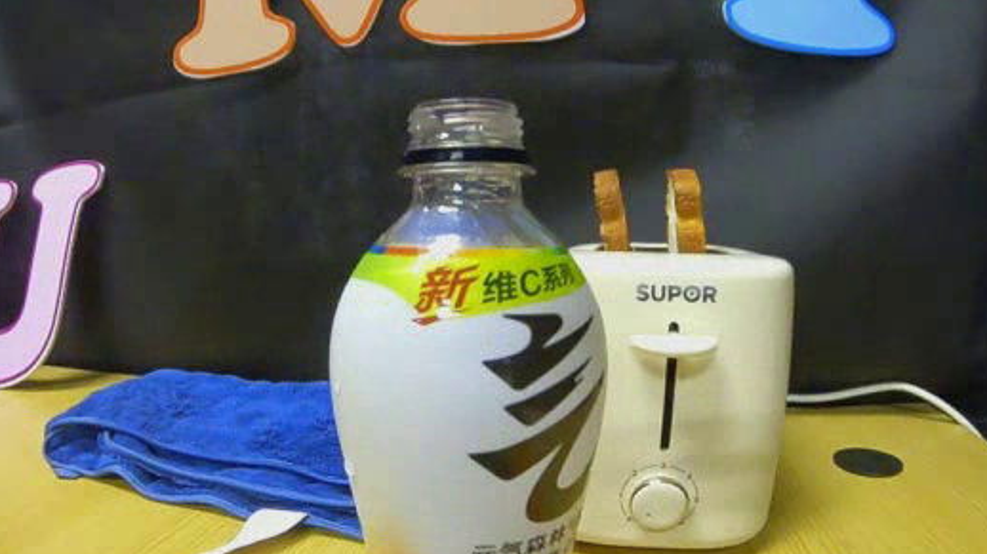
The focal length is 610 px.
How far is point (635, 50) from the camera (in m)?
0.51
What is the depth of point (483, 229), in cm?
12.6
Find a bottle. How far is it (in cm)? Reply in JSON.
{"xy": [462, 324], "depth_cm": 11.6}
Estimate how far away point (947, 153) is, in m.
0.50
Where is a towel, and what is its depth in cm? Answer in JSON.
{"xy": [216, 438], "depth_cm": 41.4}
